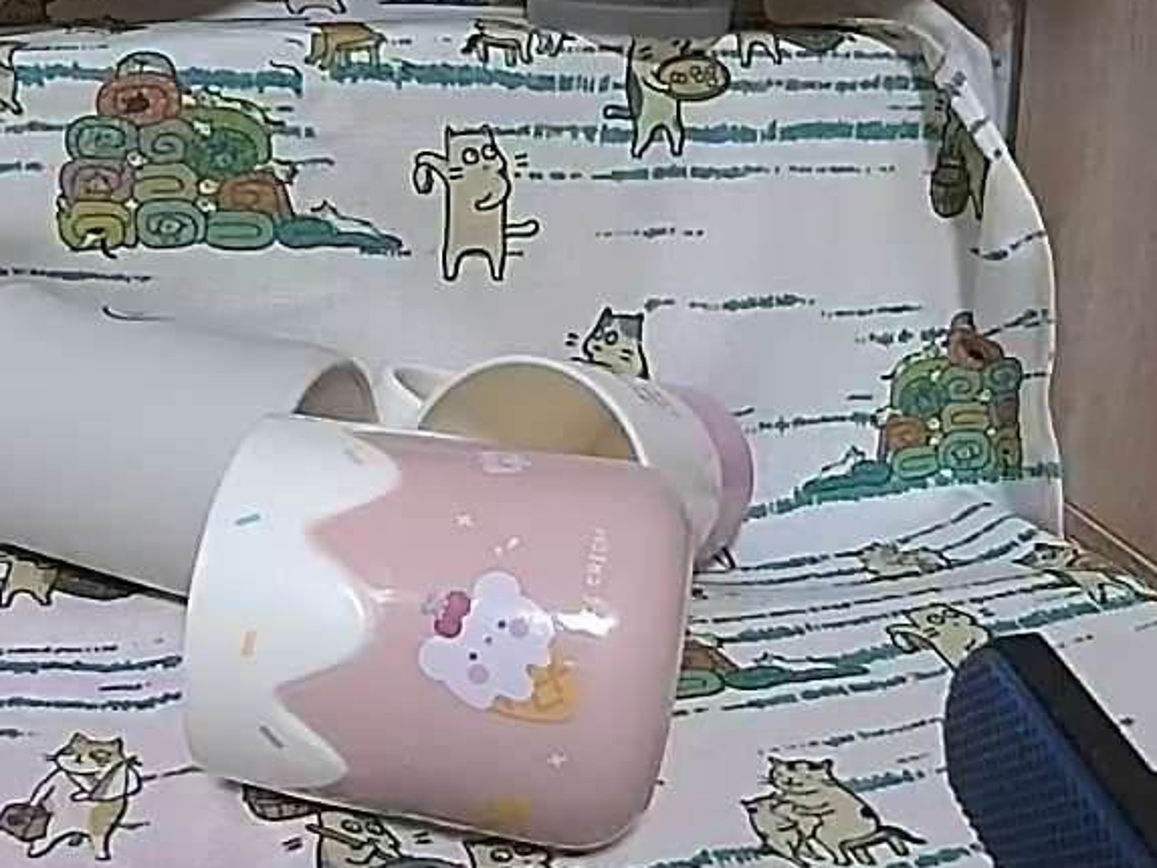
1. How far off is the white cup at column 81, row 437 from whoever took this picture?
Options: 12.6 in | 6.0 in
12.6 in
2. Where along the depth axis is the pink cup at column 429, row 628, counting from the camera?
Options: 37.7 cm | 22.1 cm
22.1 cm
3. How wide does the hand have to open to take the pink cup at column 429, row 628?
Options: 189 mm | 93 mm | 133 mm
93 mm
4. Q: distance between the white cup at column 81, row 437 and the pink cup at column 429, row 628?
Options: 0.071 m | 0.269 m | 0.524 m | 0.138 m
0.138 m
